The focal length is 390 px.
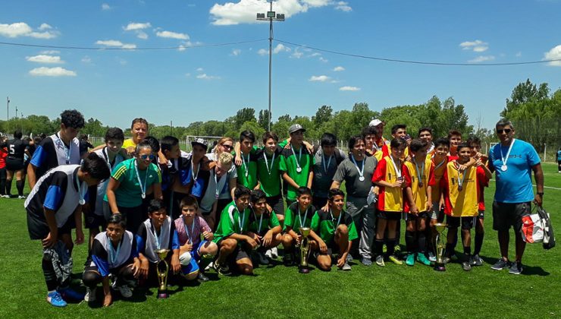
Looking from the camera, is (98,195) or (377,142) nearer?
(98,195)

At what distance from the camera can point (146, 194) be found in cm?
466

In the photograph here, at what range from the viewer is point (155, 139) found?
4.80 meters

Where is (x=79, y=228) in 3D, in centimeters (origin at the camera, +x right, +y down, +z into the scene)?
(-217, 74, 426)

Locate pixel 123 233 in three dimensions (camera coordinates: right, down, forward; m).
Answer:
(-1.67, 0.79, 4.21)

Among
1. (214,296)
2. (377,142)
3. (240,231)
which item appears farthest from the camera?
(377,142)

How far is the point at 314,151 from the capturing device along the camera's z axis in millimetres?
6094

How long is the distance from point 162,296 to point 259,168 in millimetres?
2365

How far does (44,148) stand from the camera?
440 centimetres

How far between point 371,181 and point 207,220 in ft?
7.73

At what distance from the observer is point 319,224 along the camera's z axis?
5520mm

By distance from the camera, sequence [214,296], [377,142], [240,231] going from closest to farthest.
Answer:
[214,296] → [240,231] → [377,142]

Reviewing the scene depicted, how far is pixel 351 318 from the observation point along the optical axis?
153 inches

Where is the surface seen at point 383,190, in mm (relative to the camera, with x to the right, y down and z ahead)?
(1430, 427, 5484)

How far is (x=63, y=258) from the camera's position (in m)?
4.14

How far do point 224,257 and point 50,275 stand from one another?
195 cm

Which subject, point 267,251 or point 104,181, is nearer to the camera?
point 104,181

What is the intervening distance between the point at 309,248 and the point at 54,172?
3274 millimetres

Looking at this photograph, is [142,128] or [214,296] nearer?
[214,296]

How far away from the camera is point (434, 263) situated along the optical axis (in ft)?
18.2

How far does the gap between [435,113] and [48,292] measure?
174 feet

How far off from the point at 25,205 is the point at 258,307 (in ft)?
8.38

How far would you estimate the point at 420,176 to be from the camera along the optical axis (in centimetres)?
557
